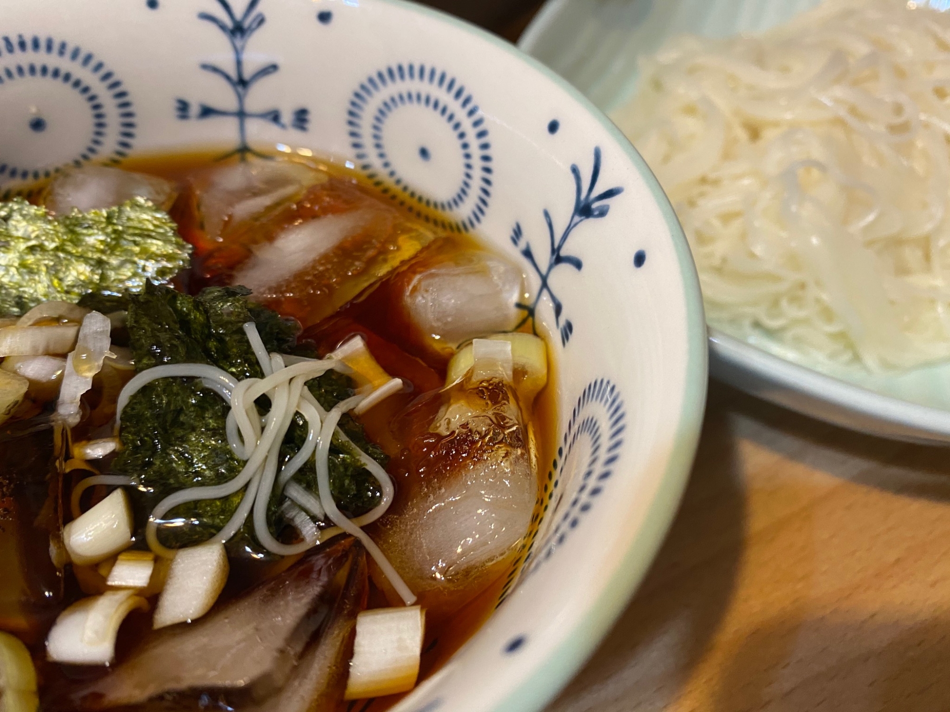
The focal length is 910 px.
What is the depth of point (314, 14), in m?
0.137
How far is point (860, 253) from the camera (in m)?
0.160
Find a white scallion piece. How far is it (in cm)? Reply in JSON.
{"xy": [82, 364], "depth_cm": 11.9}
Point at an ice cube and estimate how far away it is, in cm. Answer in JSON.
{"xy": [460, 493], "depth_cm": 11.7}
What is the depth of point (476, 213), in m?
0.141
